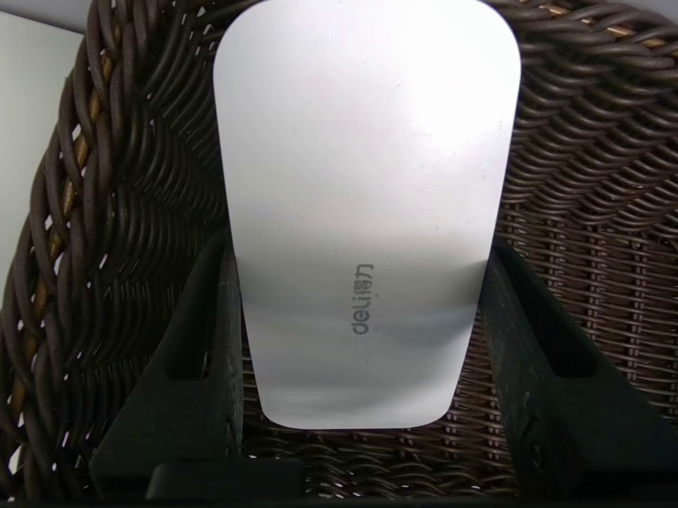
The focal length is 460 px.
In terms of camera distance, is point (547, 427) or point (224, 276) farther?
point (224, 276)

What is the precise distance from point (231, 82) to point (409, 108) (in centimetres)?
3.9

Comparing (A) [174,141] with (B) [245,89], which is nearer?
(B) [245,89]

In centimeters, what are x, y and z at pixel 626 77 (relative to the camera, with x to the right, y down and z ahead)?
(8.6, -5.3, 13.8)

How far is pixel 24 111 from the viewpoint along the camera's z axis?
209 millimetres

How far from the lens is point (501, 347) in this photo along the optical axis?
111mm

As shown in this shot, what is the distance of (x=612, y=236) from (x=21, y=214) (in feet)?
0.936

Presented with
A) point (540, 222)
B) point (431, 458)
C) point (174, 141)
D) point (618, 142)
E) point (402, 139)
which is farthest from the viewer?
point (540, 222)

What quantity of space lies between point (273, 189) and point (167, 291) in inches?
2.54

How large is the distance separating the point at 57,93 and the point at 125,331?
15.0cm

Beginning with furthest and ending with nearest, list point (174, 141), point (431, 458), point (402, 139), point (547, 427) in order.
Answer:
point (431, 458), point (174, 141), point (402, 139), point (547, 427)

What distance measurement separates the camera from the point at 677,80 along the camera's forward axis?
5.31 inches

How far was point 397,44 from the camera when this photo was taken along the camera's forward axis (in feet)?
0.311

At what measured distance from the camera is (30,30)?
215 mm

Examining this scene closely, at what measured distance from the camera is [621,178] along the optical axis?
0.189m

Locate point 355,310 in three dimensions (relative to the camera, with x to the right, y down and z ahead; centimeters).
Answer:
(0.5, 1.6, 12.9)

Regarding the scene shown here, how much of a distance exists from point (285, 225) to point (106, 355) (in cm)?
6.1

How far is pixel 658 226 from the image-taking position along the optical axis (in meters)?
0.223

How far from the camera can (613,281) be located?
0.231 meters

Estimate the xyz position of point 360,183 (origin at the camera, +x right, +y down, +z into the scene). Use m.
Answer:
(0.005, -0.017, 0.110)

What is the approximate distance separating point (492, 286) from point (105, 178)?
0.100m

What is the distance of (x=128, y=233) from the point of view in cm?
12.3

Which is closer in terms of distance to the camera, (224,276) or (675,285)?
(224,276)
